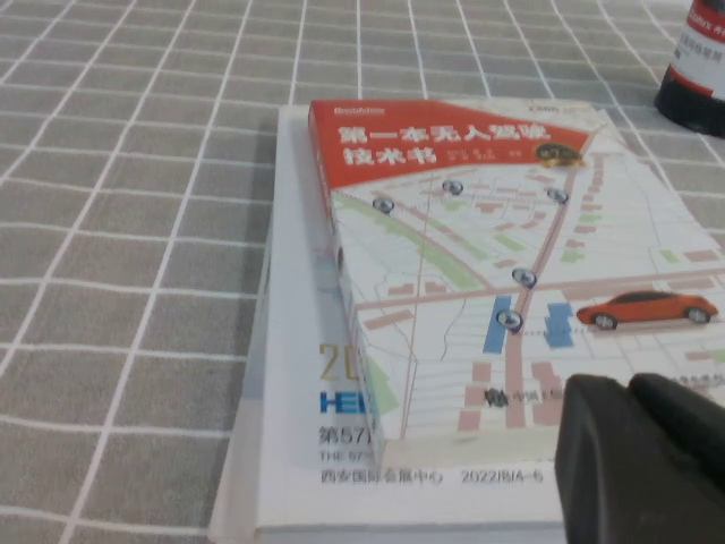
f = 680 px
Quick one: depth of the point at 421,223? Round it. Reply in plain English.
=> From the viewpoint of this photo, the point at 421,223 is 32 centimeters away.
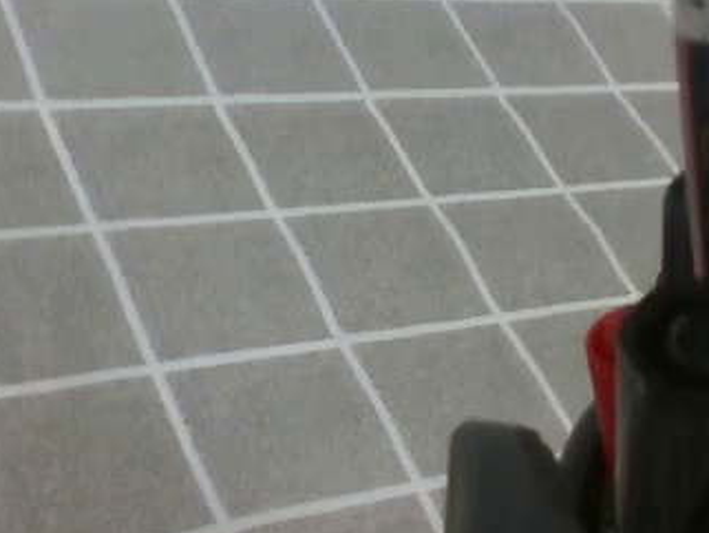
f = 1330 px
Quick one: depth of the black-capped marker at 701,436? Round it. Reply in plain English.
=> From the viewpoint of this photo, the black-capped marker at 701,436 is 13 centimeters away.
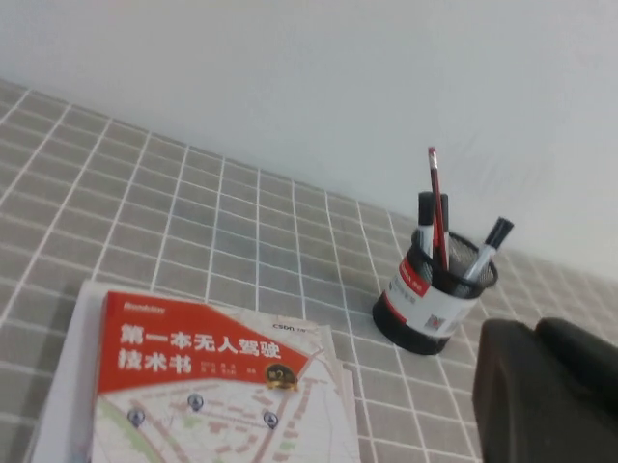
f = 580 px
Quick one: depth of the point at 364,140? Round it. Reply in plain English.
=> From the viewpoint of this photo, the point at 364,140 is 75 centimeters away.
